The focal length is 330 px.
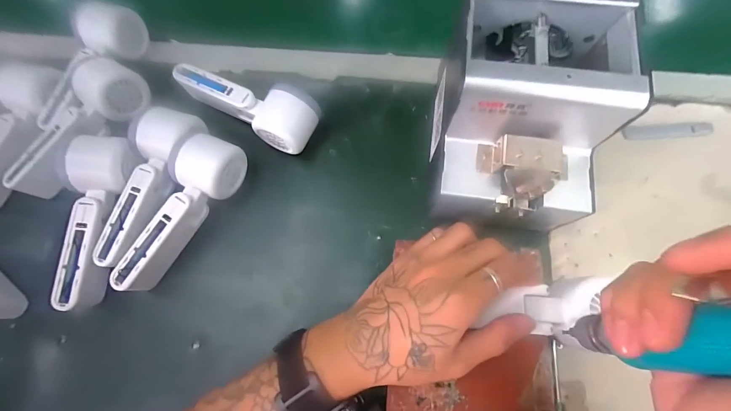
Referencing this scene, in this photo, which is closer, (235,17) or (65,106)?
(65,106)

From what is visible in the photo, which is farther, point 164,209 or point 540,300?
point 164,209

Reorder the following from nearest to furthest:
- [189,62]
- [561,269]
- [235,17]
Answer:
[561,269], [189,62], [235,17]

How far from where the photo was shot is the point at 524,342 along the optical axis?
27.2 cm

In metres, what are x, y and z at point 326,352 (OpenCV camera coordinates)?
(-0.029, 0.107, 0.241)

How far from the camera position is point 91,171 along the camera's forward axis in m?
0.339

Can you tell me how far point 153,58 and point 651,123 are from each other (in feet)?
1.884

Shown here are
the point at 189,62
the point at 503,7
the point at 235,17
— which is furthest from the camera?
the point at 235,17

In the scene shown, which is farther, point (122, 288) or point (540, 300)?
point (122, 288)

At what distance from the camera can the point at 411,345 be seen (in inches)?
8.79

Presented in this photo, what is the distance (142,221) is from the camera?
31.6 centimetres

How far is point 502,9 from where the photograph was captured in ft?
0.849

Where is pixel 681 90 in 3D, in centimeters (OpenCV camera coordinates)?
(36.4, -13.2, 38.1)

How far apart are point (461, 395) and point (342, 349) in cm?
10.6

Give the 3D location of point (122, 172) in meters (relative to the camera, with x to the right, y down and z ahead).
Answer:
(-0.235, -0.032, 0.321)

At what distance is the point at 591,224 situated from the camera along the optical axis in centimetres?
33.9

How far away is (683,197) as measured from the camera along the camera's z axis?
34.7cm

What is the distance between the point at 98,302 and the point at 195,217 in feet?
0.406

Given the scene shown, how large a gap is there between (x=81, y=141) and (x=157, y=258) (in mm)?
140

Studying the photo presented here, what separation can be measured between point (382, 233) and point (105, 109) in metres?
0.315

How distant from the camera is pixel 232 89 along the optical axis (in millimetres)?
347

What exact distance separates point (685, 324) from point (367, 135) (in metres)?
0.305

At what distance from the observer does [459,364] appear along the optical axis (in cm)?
23.1
